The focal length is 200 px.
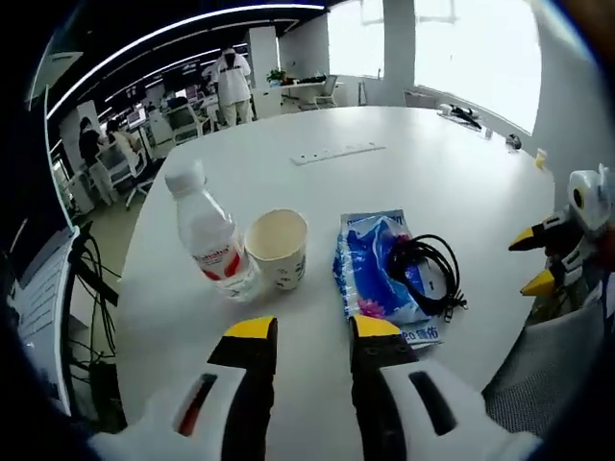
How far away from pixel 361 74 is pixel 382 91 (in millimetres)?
695

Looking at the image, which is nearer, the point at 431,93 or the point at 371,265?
the point at 371,265

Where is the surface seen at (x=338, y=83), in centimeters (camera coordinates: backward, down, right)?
(-278.0, -248.2, 43.1)

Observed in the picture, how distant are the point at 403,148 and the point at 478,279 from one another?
18.62 inches

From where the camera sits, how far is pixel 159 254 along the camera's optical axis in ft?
0.96

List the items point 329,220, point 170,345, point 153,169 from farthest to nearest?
point 153,169
point 329,220
point 170,345

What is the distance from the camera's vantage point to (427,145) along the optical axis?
0.60m

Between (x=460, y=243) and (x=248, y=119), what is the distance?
289.8 cm

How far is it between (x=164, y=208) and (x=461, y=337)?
0.62m

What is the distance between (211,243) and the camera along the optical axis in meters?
0.16

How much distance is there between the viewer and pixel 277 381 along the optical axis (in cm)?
16.6

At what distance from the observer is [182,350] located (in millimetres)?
181

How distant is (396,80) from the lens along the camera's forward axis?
229.9 centimetres

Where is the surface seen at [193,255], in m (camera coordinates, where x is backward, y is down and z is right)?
(-0.157, 0.024, -0.107)

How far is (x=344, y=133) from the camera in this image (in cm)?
66.0

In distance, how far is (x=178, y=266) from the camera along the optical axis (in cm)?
27.6

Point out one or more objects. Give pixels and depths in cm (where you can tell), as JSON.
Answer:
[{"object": "white table", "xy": [383, 173], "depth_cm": 44.8}, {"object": "paper cup", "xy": [278, 248], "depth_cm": 24.2}, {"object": "coiled black cable", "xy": [428, 272]}, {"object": "white power strip", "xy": [337, 153], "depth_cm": 52.9}, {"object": "blue plastic packet", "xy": [375, 274], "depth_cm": 22.5}, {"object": "clear water bottle", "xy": [213, 237]}]

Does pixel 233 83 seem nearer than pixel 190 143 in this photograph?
No
